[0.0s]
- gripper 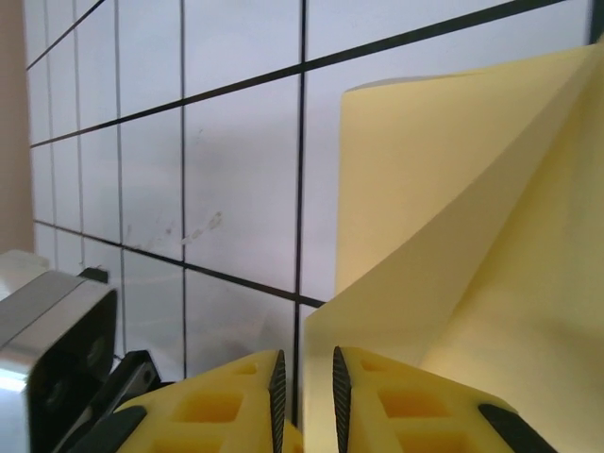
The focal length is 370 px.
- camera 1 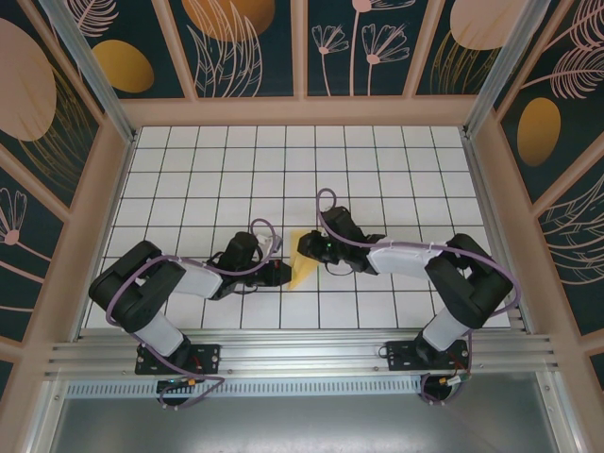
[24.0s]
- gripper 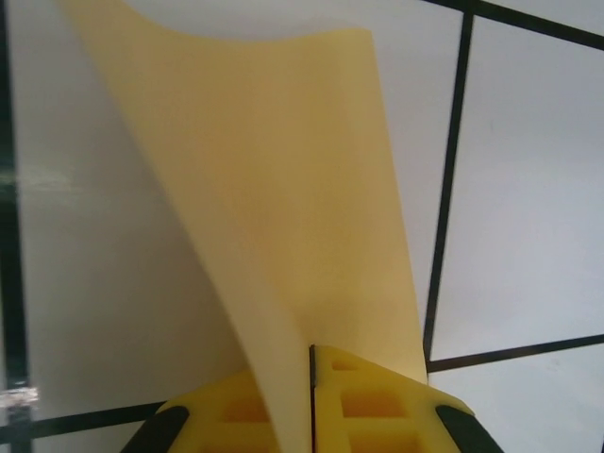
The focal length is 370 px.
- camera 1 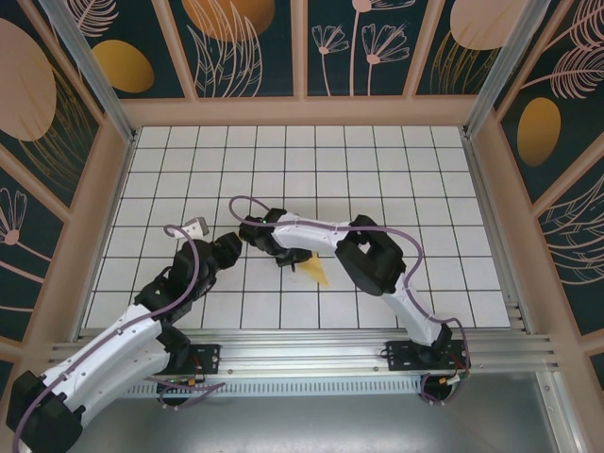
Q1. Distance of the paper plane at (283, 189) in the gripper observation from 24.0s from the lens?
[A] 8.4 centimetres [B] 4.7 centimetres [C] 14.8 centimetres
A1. A

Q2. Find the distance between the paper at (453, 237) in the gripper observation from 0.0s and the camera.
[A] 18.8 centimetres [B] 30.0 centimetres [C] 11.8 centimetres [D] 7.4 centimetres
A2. C

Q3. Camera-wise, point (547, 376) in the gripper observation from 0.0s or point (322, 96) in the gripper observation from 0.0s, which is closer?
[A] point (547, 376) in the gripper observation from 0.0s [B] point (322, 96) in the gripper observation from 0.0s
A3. A

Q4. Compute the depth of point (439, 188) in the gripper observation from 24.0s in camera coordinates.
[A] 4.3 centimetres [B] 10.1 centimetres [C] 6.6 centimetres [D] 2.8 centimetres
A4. B

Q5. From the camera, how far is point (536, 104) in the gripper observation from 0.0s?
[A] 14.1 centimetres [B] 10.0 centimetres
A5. B

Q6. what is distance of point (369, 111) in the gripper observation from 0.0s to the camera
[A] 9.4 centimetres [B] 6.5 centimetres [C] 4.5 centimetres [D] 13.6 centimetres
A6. D

